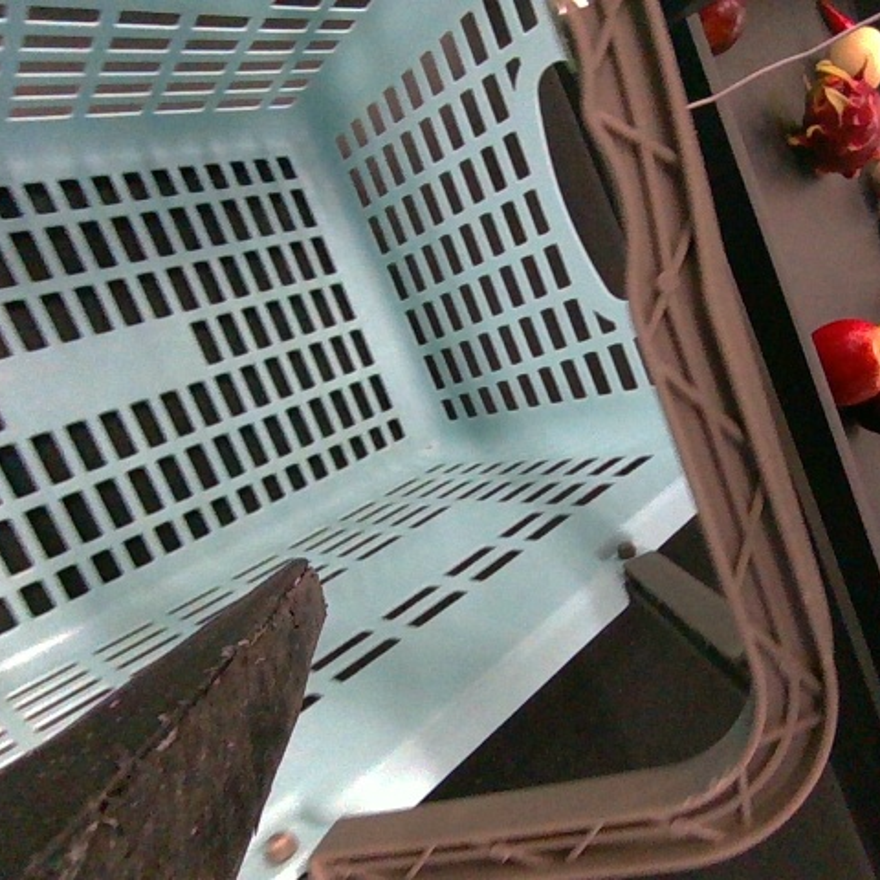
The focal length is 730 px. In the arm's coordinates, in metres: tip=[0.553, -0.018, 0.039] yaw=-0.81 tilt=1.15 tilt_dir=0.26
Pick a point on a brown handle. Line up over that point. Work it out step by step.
Brown handle: pixel (725, 549)
Going straight down, the gripper lands at: (24, 684)
Gap right in the image ≈ 0.018 m
Gap up in the image ≈ 0.008 m
Image right, in the arm's axes = (cos(yaw), sin(yaw)) = (cos(-0.81), sin(-0.81)) = (0.689, -0.724)
Image up, in the arm's axes = (-sin(yaw), cos(yaw)) = (0.724, 0.689)
Move = gap right × image right + gap up × image up = 0.018 × (0.689, -0.724) + 0.008 × (0.724, 0.689) = (0.018, -0.008) m
Target = tip + move = (0.553, -0.018) + (0.018, -0.008) = (0.571, -0.026) m
Length of the move = √(0.018² + (-0.008)²) = 0.01970 m
Lined up to begin with (within 0.02 m)? 0.01970 < 0.02, so yes
